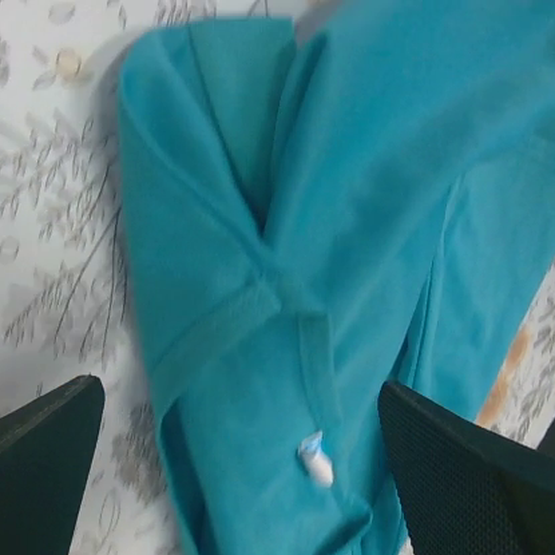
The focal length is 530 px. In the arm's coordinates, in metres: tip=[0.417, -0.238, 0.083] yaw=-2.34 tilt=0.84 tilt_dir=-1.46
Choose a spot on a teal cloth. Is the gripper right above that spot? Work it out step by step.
Teal cloth: pixel (353, 201)
Spot straight below the gripper: (160, 348)
Error right in the image ≈ 0.077 m
Error up in the image ≈ 0.050 m
Image right, in the arm's axes = (cos(yaw), sin(yaw)) = (cos(-2.34), sin(-2.34)) = (-0.696, -0.718)
Image up, in the arm's axes = (-sin(yaw), cos(yaw)) = (0.718, -0.696)
Move = error right × image right + error up × image up = 0.077 × (-0.696, -0.718) + 0.050 × (0.718, -0.696) = (-0.018, -0.090) m
Goal = tip + move = (0.417, -0.238) + (-0.018, -0.090) = (0.399, -0.328) m
Length of the move = √((-0.018)² + (-0.090)²) = 0.092 m
Lined up (within 0.02 m)? 0.092 ≥ 0.02, so no
